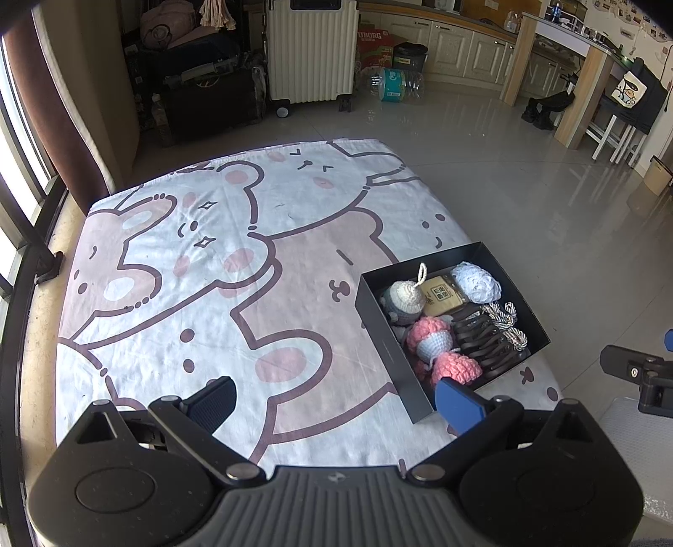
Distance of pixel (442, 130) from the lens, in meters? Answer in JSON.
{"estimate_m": 1.138}

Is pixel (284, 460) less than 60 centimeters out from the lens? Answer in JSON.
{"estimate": true}

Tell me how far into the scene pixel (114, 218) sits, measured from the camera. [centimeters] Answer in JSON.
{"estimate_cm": 51.1}

